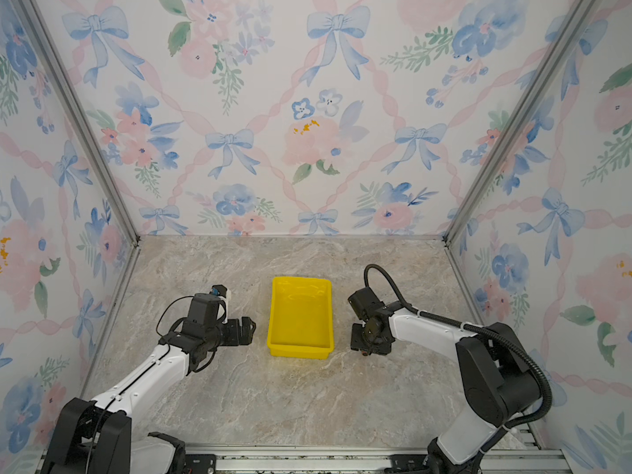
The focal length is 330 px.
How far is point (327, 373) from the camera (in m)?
0.908
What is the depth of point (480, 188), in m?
1.049
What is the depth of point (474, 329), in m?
0.529
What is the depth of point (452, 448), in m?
0.627
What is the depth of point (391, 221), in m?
1.211
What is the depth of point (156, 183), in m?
1.085
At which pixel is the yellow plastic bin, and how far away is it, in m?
(300, 327), 0.994 m
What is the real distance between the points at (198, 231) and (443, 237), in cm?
92.5
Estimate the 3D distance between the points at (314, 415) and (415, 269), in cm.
60.9
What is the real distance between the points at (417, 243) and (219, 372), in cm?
83.3
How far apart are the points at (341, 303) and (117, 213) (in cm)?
81.1
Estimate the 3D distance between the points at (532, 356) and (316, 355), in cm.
56.7
